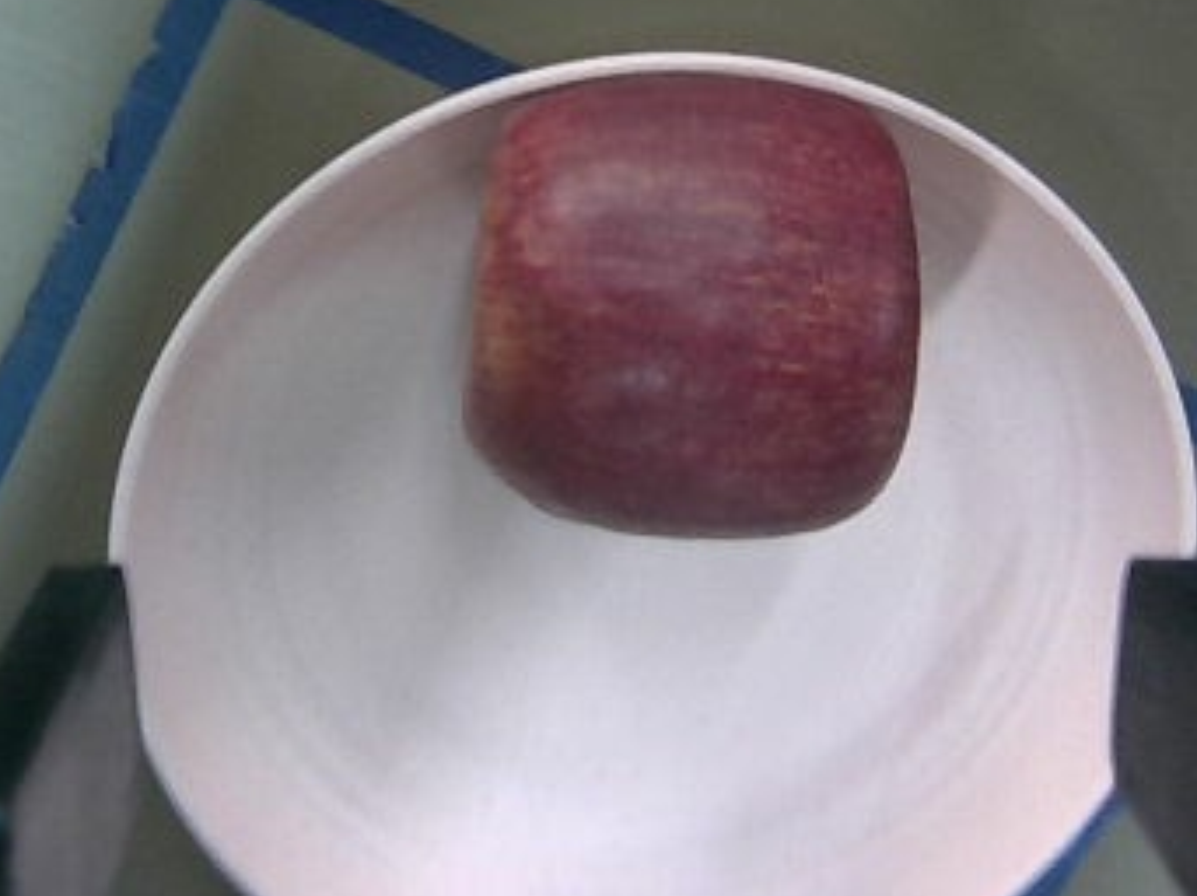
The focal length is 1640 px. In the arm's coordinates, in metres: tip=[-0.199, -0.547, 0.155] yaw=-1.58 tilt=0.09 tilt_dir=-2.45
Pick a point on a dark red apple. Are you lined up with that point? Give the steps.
Dark red apple: at (694, 285)
Spot straight below the gripper: (563, 343)
Error right in the picture ≈ 0.019 m
Error up in the picture ≈ 0.008 m
Picture right, in the arm's axes = (cos(yaw), sin(yaw)) = (cos(-1.58), sin(-1.58)) = (-0.009, -1.000)
Picture up, in the arm's axes = (-sin(yaw), cos(yaw)) = (1.000, -0.009)
Move = error right × picture right + error up × picture up = 0.019 × (-0.009, -1.000) + 0.008 × (1.000, -0.009) = (0.008, -0.019) m
Goal = tip + move = (-0.199, -0.547) + (0.008, -0.019) = (-0.191, -0.566) m
Length of the move = √(0.008² + (-0.019)²) = 0.021 m
Lined up (within 0.02 m)? 0.021 ≥ 0.02, so no
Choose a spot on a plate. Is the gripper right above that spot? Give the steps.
Plate: at (568, 782)
Spot straight below the gripper: (563, 343)
Error right in the picture ≈ 0.006 m
Error up in the picture ≈ -0.120 m
Picture right, in the arm's axes = (cos(yaw), sin(yaw)) = (cos(-1.58), sin(-1.58)) = (-0.009, -1.000)
Picture up, in the arm's axes = (-sin(yaw), cos(yaw)) = (1.000, -0.009)
Move = error right × picture right + error up × picture up = 0.006 × (-0.009, -1.000) + (-0.120) × (1.000, -0.009) = (-0.120, -0.005) m
Goal = tip + move = (-0.199, -0.547) + (-0.120, -0.005) = (-0.319, -0.552) m
Length of the move = √((-0.120)² + (-0.005)²) = 0.120 m
Lined up (within 0.02 m)? 0.120 ≥ 0.02, so no
